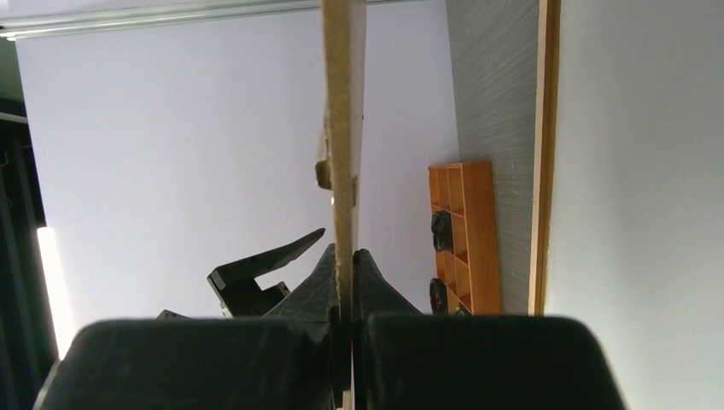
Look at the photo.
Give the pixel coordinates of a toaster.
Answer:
I can't answer that: there isn't a toaster in the photo.
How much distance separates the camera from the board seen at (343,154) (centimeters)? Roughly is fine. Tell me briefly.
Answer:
Maybe 7 cm.
